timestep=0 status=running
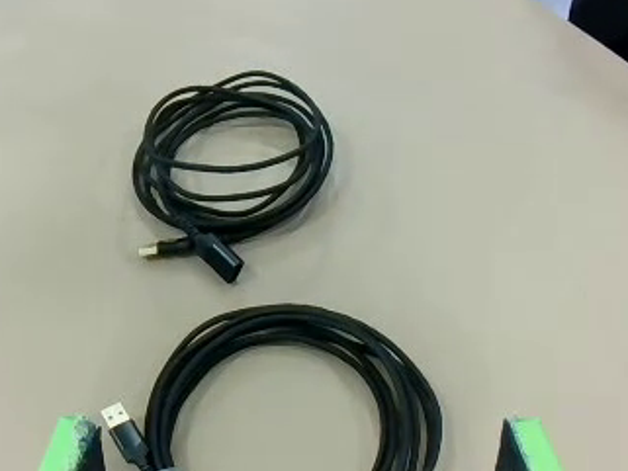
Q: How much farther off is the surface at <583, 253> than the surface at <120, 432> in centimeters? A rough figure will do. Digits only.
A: 8
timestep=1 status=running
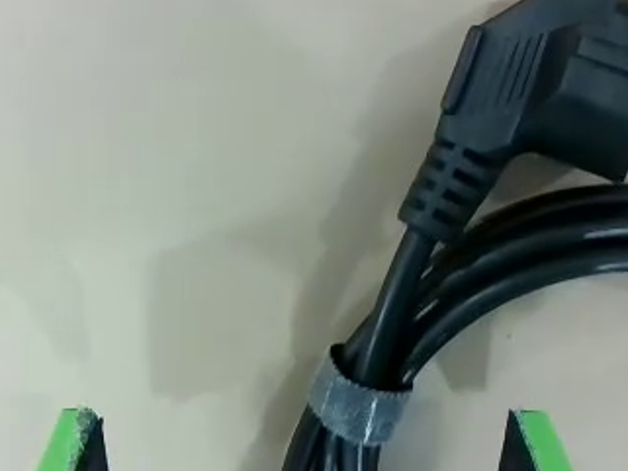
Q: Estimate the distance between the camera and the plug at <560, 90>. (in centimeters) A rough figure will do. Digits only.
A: 12
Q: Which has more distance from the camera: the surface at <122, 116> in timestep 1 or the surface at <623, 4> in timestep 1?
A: surface at <122, 116> in timestep 1
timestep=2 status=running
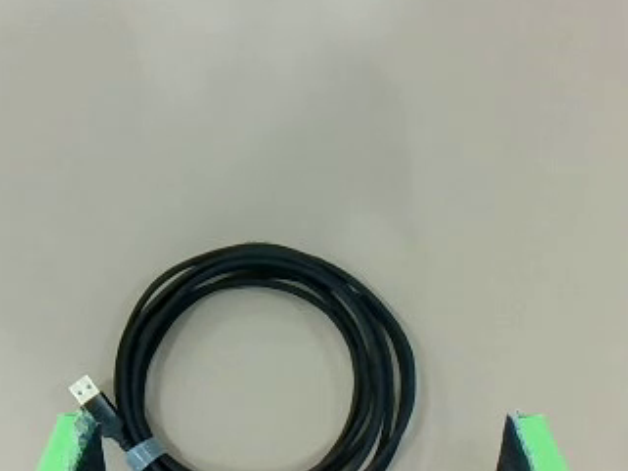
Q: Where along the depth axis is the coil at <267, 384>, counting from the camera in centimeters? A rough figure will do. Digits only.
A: 38
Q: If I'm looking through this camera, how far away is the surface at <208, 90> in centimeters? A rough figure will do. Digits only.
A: 43
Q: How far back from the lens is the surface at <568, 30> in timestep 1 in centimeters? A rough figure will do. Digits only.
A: 12
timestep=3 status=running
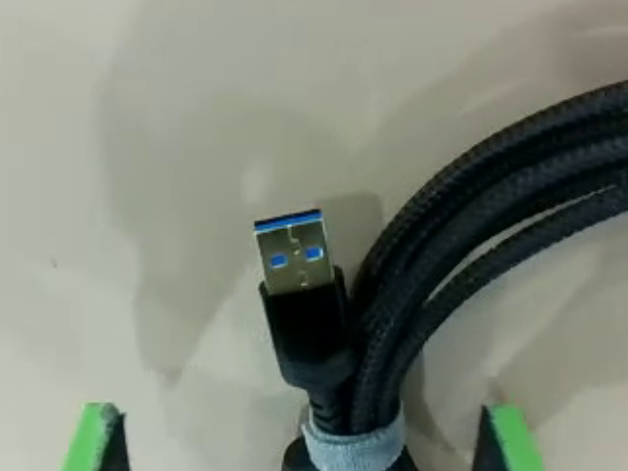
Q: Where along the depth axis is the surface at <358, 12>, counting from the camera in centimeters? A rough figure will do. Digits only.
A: 12
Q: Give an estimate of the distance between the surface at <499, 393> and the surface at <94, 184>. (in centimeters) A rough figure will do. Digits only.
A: 10
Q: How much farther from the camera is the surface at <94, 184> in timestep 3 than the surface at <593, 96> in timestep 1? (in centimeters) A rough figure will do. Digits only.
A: 2
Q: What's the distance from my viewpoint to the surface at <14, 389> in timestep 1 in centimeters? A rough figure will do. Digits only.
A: 17
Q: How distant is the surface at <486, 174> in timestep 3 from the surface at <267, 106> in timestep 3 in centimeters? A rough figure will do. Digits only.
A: 4
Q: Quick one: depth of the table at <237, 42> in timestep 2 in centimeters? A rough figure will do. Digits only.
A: 45
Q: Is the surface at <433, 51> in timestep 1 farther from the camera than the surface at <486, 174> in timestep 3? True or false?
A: True.
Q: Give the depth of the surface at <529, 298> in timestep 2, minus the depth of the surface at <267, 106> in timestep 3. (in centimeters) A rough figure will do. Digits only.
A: 26
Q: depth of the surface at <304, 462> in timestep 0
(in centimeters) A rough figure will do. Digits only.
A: 37
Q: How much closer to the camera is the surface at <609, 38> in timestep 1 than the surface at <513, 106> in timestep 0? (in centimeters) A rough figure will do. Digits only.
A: 40
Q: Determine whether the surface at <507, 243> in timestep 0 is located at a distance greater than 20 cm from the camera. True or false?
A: True.
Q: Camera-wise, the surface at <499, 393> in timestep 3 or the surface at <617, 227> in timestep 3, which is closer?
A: surface at <617, 227> in timestep 3
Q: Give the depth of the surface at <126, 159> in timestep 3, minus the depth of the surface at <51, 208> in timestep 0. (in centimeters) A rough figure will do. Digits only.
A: -34
